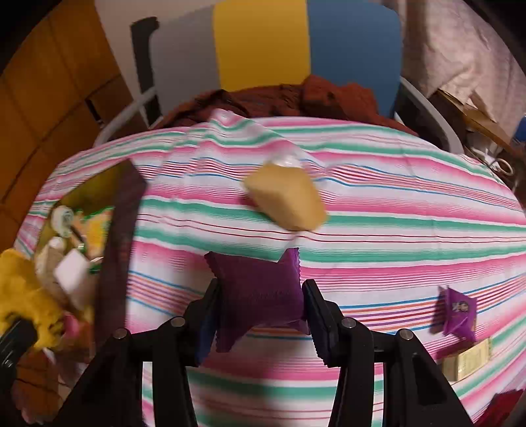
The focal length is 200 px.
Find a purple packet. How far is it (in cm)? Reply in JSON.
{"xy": [260, 289], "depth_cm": 9.7}
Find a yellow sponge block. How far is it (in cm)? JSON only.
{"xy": [286, 200], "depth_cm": 16.7}
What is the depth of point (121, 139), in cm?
41.5
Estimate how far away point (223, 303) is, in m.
0.098
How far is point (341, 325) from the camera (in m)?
0.073
